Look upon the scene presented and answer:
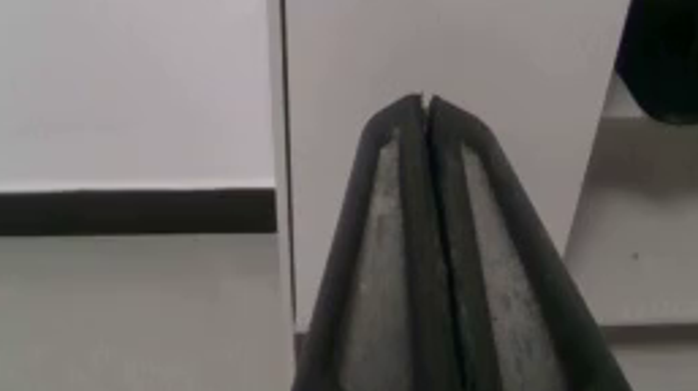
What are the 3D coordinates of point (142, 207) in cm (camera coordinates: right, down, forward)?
(-24.3, 1.4, 105.4)

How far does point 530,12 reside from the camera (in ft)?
1.935

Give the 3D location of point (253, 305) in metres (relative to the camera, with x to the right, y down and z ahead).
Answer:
(-0.108, 0.124, 1.017)

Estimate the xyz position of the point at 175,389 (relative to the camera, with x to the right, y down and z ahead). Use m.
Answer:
(-0.182, 0.202, 0.941)

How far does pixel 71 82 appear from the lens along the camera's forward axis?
3.066 feet

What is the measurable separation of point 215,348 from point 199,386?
51mm

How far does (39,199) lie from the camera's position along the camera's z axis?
3.402ft

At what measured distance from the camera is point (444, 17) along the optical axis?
58.6 centimetres

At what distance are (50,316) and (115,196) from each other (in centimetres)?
15.2

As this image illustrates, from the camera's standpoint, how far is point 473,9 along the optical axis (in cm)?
58.3

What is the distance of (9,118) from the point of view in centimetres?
96.2

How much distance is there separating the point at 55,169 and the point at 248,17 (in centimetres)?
31.0

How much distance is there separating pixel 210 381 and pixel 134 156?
10.44 inches

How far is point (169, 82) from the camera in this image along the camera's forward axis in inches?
36.99

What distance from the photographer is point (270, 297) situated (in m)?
1.023

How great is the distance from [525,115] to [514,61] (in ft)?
0.175

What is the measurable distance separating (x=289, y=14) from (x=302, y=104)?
76mm

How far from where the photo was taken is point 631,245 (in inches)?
35.96
